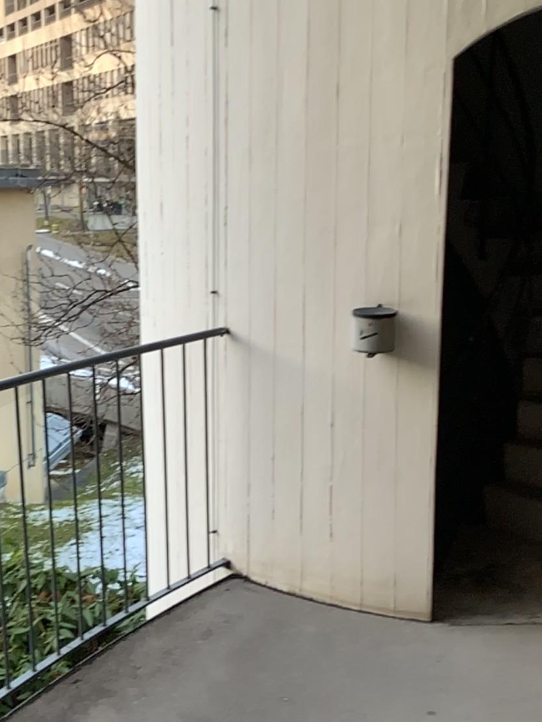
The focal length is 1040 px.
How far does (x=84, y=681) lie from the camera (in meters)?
3.29

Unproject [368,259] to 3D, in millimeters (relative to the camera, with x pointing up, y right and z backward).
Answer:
(359, 345, -3729)

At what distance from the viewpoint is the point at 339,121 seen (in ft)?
12.1

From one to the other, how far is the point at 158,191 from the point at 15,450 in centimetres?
148

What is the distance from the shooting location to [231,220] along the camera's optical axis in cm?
398

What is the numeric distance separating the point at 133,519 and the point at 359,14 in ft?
6.35

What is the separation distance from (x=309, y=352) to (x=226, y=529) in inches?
33.8

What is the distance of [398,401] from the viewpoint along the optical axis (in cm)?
377

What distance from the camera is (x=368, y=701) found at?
10.6 feet

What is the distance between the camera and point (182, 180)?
4123 mm

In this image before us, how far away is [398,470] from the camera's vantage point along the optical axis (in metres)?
3.80

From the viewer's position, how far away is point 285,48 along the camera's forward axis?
3.73 metres

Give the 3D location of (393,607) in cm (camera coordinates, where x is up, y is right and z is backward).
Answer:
(-91, 45, -386)

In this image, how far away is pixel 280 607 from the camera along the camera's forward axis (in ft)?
12.9

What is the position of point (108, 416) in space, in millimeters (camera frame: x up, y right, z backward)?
(-195, -568, -3611)
